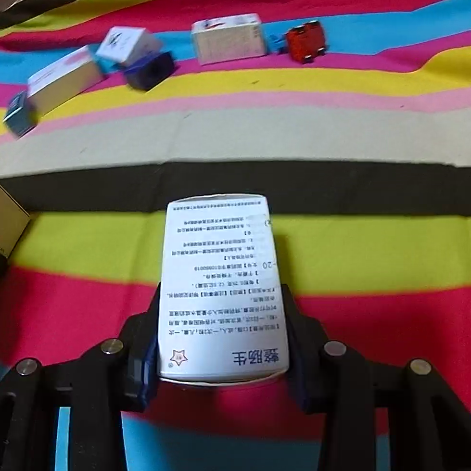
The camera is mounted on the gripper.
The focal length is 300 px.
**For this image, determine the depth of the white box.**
About 0.087 m.

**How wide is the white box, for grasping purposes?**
I'd say 0.037 m.

